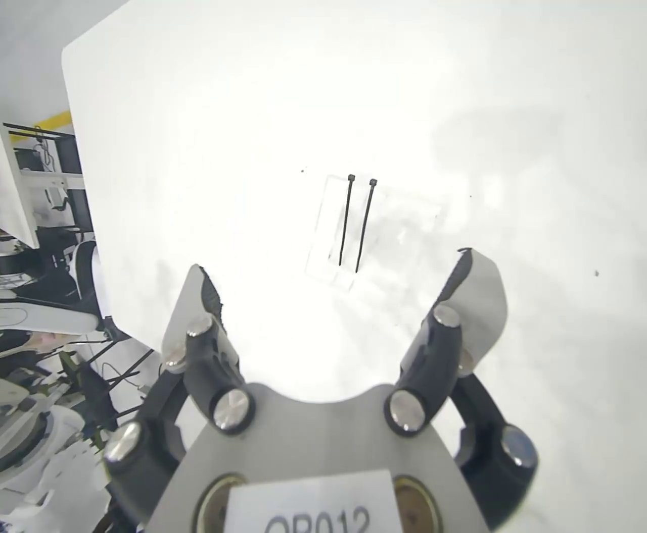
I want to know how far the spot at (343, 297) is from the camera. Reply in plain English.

24.6 cm from the camera.

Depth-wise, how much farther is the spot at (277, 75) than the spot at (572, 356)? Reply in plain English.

5.6 cm.

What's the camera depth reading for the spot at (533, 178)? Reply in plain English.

15.7 cm, roughly.

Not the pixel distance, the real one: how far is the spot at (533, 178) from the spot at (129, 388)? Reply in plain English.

Around 355.0 cm, point to point.

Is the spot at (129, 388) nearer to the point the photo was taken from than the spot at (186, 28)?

No

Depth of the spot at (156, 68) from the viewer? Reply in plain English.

Looks like 29.9 cm.

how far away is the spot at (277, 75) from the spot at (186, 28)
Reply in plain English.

About 15.0 cm, straight-line.

